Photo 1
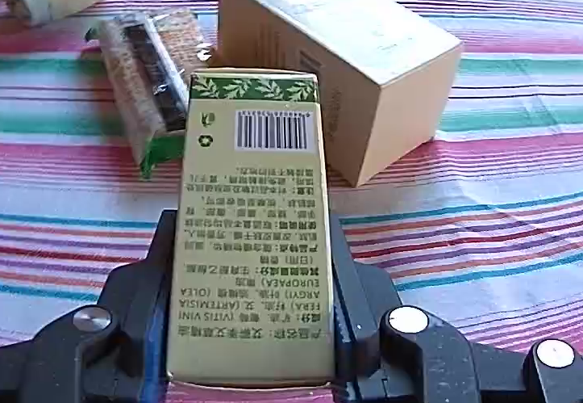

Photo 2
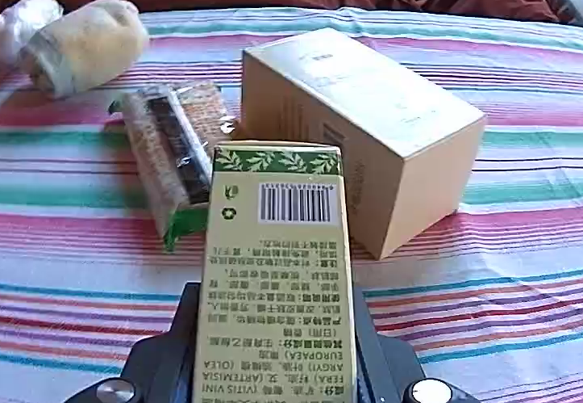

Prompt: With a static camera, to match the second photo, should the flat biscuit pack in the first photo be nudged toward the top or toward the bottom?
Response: toward the bottom

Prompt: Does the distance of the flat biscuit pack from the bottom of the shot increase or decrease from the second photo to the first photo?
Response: increase

